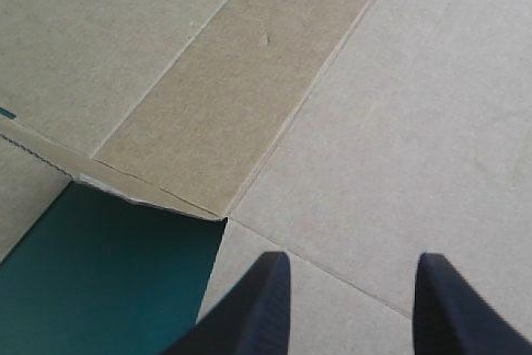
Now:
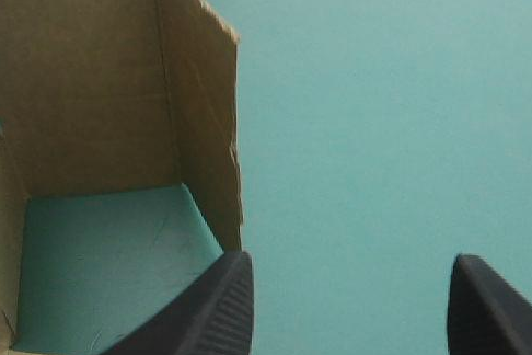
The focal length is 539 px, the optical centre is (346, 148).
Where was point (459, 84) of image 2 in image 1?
out of view
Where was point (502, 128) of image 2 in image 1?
out of view
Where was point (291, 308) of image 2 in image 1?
out of view
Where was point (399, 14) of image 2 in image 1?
out of view
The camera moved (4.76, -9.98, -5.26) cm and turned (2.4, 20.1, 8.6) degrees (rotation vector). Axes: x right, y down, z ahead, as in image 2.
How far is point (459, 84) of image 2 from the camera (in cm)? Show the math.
In image 1: out of view, so can't triangulate
Depth by eye ≈ 52.1 cm
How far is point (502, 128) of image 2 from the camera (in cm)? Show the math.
In image 1: out of view, so can't triangulate
Depth by eye ≈ 50.3 cm
